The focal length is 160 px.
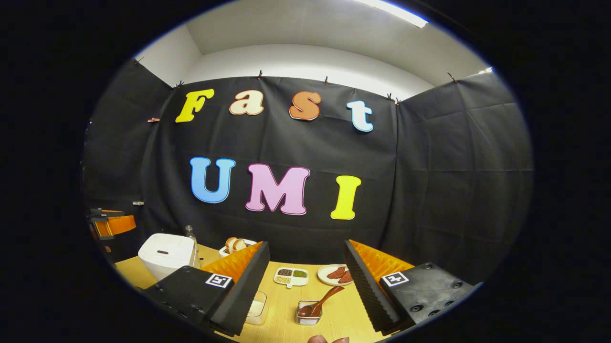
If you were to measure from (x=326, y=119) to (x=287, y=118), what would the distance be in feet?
0.81

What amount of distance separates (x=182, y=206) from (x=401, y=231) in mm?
1450

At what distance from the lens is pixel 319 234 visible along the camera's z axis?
2.777 ft

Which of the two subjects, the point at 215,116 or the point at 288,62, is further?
the point at 288,62

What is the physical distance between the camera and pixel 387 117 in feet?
3.18

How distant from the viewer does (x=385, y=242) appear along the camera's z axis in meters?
0.87

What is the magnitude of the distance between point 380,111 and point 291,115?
66.4cm

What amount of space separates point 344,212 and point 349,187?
0.17 m

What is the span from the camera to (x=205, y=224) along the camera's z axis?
2.631 ft

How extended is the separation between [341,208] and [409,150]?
2.131 ft

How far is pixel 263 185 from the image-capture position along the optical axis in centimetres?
84.1

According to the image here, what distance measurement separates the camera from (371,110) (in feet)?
3.12

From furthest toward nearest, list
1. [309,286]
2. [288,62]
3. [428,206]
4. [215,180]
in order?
1. [288,62]
2. [215,180]
3. [428,206]
4. [309,286]

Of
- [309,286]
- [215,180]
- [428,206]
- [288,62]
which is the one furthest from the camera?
[288,62]

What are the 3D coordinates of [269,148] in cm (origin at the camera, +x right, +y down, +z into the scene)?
(-21.4, -17.6, 86.1)

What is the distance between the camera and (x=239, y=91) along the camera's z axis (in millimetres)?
865

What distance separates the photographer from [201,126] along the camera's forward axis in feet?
2.61

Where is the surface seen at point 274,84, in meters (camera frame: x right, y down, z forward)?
(-0.225, -0.726, 0.883)

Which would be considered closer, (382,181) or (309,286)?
(309,286)

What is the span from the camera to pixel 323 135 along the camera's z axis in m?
0.90

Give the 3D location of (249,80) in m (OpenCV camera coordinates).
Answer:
(-0.425, -0.803, 0.877)

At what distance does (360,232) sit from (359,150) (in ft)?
1.99
